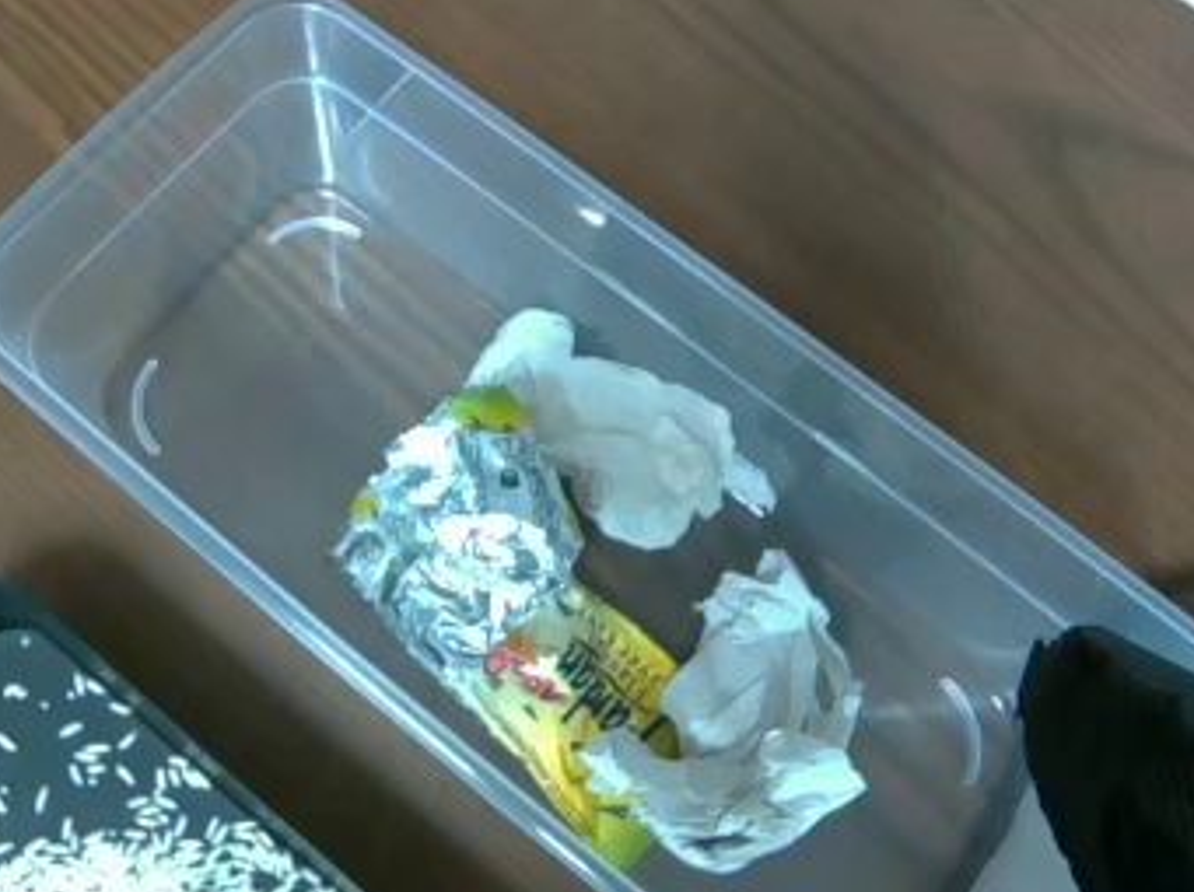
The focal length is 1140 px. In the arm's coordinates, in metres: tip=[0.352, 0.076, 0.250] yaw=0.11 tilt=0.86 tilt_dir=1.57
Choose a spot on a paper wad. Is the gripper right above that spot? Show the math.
Paper wad: pixel (765, 697)
Going straight down, the gripper lands at: (370, 747)
Error right in the picture: about 0.108 m
Error up in the picture: about 0.013 m
Picture right, in the arm's axes = (cos(yaw), sin(yaw)) = (cos(0.11), sin(0.11)) = (0.994, 0.110)
Picture up, in the arm's axes = (-sin(yaw), cos(yaw)) = (-0.110, 0.994)
Move = error right * picture right + error up * picture up = 0.108 * (0.994, 0.110) + 0.013 * (-0.110, 0.994) = (0.106, 0.025) m
New position = tip + move = (0.352, 0.076) + (0.106, 0.025) = (0.458, 0.101) m
Length of the move = sqrt(0.106^2 + 0.025^2) = 0.109 m
Lined up (within 0.02 m)? 0.109 >= 0.02, so no
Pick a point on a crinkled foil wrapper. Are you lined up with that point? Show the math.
Crinkled foil wrapper: pixel (460, 547)
Going straight down, the gripper lands at: (370, 747)
Error right in the picture: about 0.021 m
Error up in the picture: about 0.051 m
Picture right, in the arm's axes = (cos(yaw), sin(yaw)) = (cos(0.11), sin(0.11)) = (0.994, 0.110)
Picture up, in the arm's axes = (-sin(yaw), cos(yaw)) = (-0.110, 0.994)
Move = error right * picture right + error up * picture up = 0.021 * (0.994, 0.110) + 0.051 * (-0.110, 0.994) = (0.015, 0.053) m
New position = tip + move = (0.352, 0.076) + (0.015, 0.053) = (0.367, 0.129) m
Length of the move = sqrt(0.015^2 + 0.053^2) = 0.055 m
Lined up (within 0.02 m)? 0.055 >= 0.02, so no
